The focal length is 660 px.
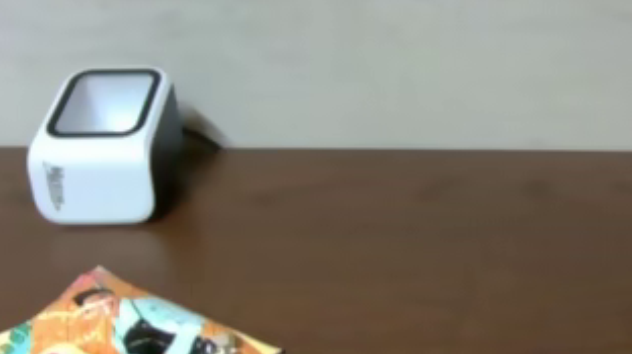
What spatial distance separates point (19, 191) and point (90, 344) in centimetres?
30.1

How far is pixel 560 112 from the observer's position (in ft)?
1.803

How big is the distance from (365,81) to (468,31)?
97 mm

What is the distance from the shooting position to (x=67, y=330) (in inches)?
12.96

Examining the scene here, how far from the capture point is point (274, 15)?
569 millimetres

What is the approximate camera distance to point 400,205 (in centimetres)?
50.3

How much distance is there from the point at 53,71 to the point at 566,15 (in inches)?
17.40

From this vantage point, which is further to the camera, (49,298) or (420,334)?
(49,298)

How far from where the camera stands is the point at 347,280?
41.8 cm

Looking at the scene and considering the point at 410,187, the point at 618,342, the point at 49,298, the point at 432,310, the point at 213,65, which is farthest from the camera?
the point at 213,65

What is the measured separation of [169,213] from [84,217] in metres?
0.058

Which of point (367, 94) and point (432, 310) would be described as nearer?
point (432, 310)

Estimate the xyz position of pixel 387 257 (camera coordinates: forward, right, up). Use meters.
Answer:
(0.438, 0.049, -0.055)

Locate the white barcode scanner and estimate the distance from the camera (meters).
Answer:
[102,142], 0.495 meters

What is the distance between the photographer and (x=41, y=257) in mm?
483

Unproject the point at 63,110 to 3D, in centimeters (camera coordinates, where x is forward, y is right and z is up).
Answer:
(53.4, -18.2, 4.7)

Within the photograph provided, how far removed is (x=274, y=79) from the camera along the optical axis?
1.943ft

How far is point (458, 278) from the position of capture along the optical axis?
40.7 centimetres
